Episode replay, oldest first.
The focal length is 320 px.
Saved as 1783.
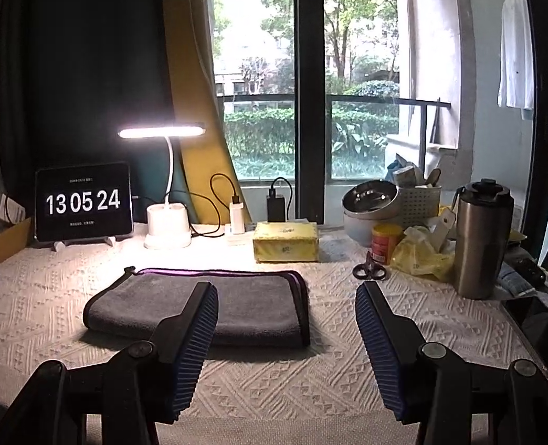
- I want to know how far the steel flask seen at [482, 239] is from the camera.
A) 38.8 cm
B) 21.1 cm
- A) 38.8 cm
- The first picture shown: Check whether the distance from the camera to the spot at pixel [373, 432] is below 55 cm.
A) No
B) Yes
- B) Yes
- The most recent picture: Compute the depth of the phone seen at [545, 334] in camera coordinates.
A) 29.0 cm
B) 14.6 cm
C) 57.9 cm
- A) 29.0 cm
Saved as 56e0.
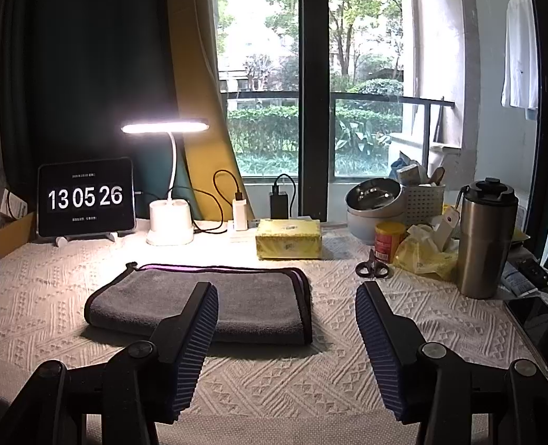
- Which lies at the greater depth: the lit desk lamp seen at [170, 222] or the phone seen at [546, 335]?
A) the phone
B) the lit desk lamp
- B) the lit desk lamp
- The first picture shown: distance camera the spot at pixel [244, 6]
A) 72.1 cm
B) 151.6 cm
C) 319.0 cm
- B) 151.6 cm
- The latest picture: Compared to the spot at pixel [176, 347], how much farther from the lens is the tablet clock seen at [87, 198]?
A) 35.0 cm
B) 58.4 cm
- B) 58.4 cm
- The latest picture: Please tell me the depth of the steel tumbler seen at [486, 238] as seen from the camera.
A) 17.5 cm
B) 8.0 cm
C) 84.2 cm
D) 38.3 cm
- D) 38.3 cm
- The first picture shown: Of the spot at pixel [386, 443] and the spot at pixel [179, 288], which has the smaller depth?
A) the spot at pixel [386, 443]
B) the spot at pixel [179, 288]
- A) the spot at pixel [386, 443]
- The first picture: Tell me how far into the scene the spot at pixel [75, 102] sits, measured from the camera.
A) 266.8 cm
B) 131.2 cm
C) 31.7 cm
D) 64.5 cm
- D) 64.5 cm
